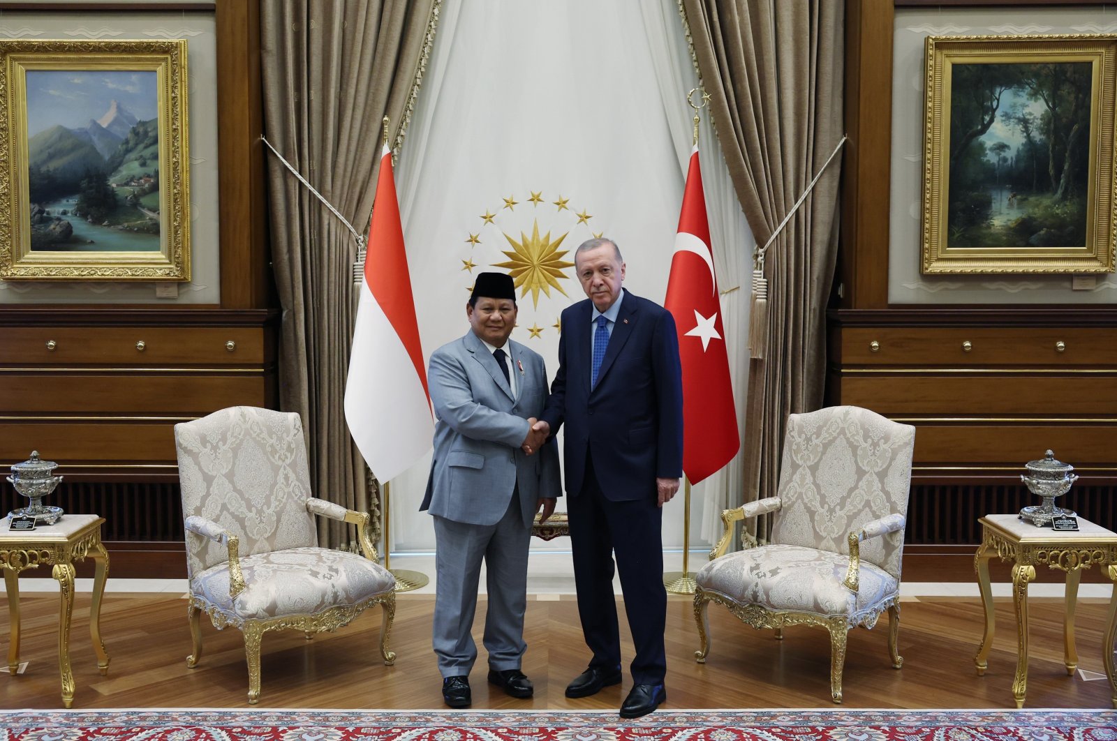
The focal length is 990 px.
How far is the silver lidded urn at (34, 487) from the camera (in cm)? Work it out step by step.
Edges: (32, 451), (32, 529)
Real size ≈ 30.2 cm
Size in the image = 529 - 451 = 78 px
Distance = focal length · real size / size in the image = 990 · 30.2 / 78 = 383.3 cm
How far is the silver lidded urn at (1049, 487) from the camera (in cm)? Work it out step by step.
Edges: (1048, 449), (1048, 526)
Real size ≈ 29.7 cm
Size in the image = 526 - 449 = 77 px
Distance = focal length · real size / size in the image = 990 · 29.7 / 77 = 381.9 cm
